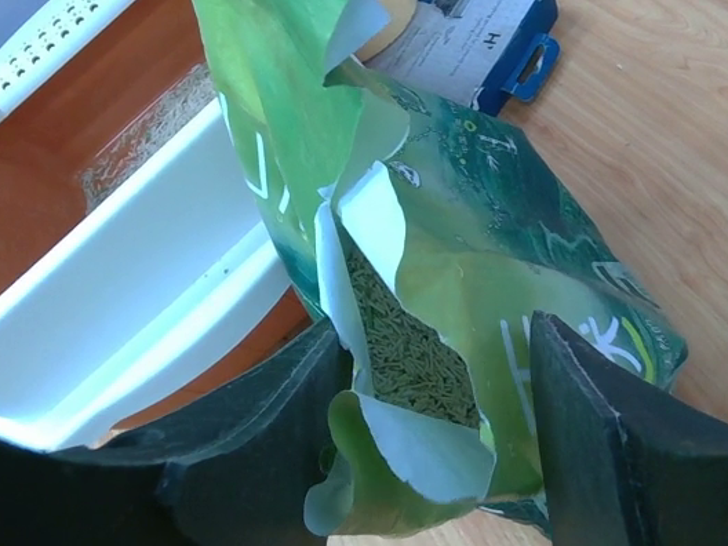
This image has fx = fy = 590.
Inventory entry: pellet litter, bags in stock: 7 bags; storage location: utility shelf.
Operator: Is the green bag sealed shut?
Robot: No, the bag is torn open and its contents are visible.
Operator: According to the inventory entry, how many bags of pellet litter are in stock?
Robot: 7 bags
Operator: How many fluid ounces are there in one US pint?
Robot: 16 fluid ounces
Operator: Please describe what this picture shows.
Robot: A torn green bag filled with small greenish pellets lies between two dark gripper fingers on a wood-grain surface, beside a white and orange-brown plastic container and a blue and white box.
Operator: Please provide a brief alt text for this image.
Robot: An open green bag of pellets rests between the dark fingers of a gripper.
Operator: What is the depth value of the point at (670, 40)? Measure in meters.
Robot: 0.362 m
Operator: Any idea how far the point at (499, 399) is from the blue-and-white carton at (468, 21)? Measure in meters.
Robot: 0.339 m
